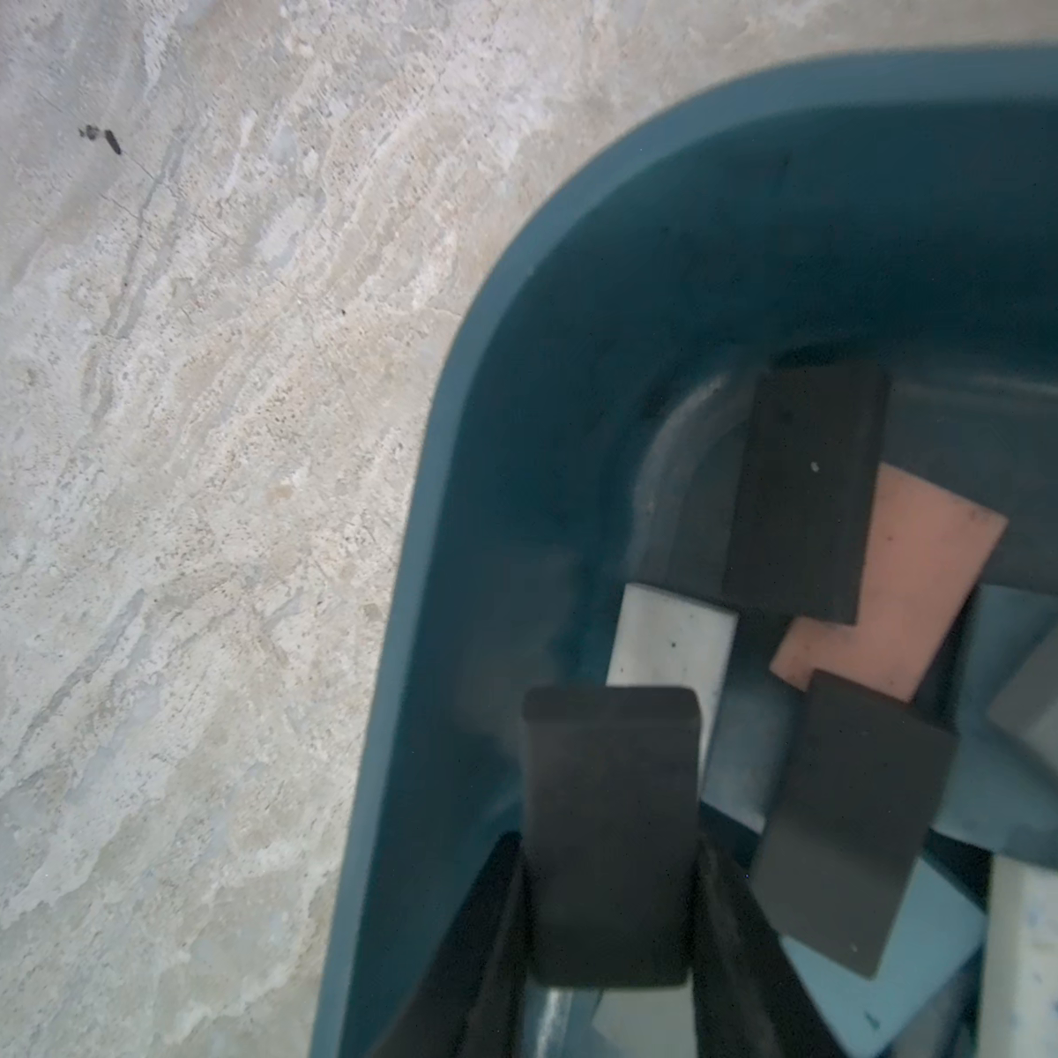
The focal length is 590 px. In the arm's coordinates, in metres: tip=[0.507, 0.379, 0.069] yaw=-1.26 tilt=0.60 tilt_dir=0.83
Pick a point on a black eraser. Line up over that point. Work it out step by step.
Black eraser: at (610, 778)
Spot straight below the gripper: (616, 867)
Gap right in the image ≈ 0.004 m
Gap up in the image ≈ 0.018 m
Image right, in the arm's axes = (cos(yaw), sin(yaw)) = (cos(-1.26), sin(-1.26)) = (0.306, -0.952)
Image up, in the arm's axes = (-sin(yaw), cos(yaw)) = (0.952, 0.306)
Move = gap right · image right + gap up · image up = 0.004 · (0.306, -0.952) + 0.018 · (0.952, 0.306) = (0.018, 0.002) m
New position = tip + move = (0.507, 0.379) + (0.018, 0.002) = (0.525, 0.381) m
Length of the move = √(0.018² + 0.002²) = 0.018 m
Lined up before the move (within 0.02 m)? 0.018 < 0.02, so yes
